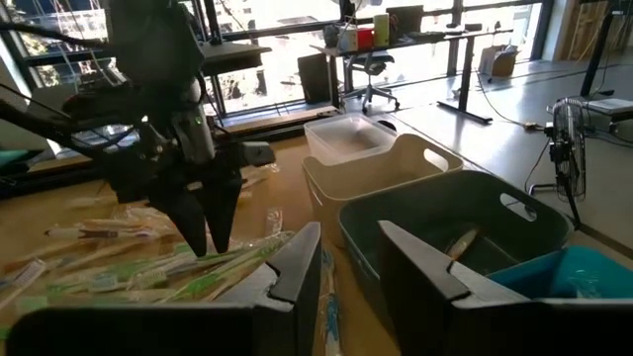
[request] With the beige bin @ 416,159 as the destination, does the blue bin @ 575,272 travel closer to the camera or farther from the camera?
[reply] farther
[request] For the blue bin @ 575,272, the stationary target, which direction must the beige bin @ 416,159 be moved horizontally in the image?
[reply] right
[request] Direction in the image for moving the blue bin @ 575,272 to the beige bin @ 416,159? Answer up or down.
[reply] up
